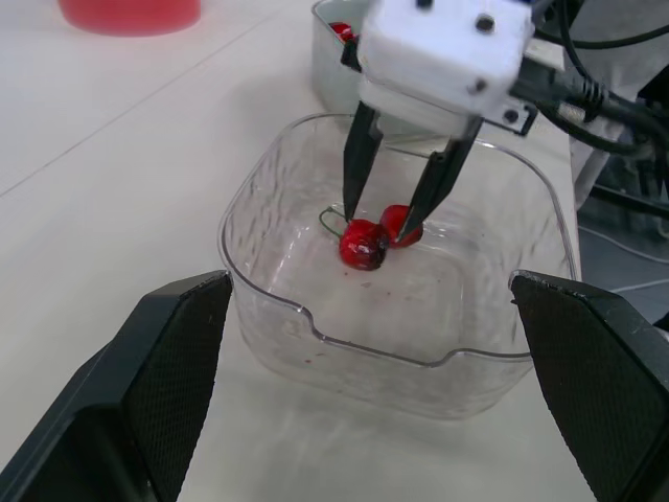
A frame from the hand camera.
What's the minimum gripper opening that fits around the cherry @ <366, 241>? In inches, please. 1.1
